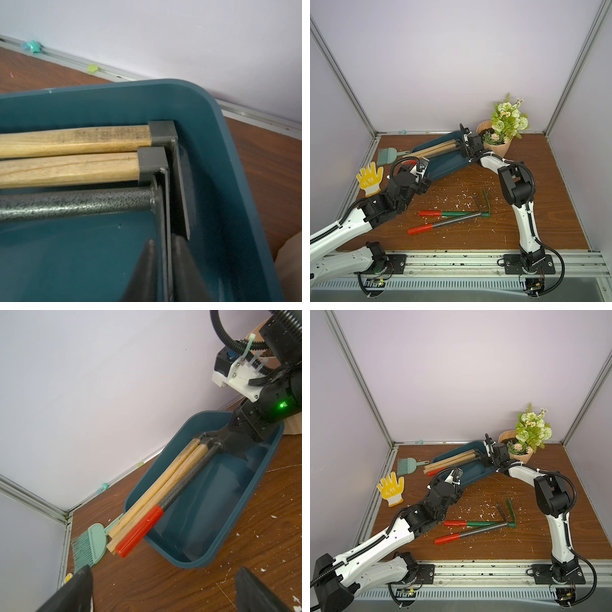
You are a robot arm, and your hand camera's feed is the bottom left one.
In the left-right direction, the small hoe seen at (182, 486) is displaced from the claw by 4.5 centimetres right.
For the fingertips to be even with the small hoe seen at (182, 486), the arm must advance 25.1 centimetres.
